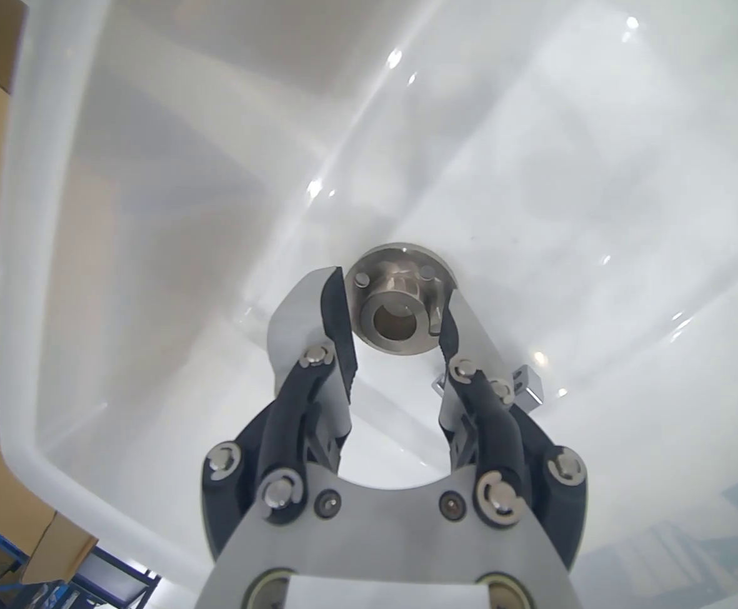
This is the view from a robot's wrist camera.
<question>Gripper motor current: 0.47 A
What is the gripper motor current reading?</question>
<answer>The gripper motor current is 0.47 A.</answer>
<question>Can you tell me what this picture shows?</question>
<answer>An open two-fingered gripper points down into a glossy white container holding a round metal part with a hole in it and a small shiny metal piece, with cardboard and blue framing visible outside.</answer>
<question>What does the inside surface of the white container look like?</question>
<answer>It is smooth and glossy, with bright spots of light reflecting off it.</answer>
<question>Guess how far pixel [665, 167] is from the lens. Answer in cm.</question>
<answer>10.0 centimetres</answer>
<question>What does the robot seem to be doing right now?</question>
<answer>It seems to be reaching into a white container to pick up a round metal part.</answer>
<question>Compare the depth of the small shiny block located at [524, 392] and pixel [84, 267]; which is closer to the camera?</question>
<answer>The small shiny block located at [524, 392]</answer>
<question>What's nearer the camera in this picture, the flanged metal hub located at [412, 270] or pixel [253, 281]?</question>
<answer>The flanged metal hub located at [412, 270]</answer>
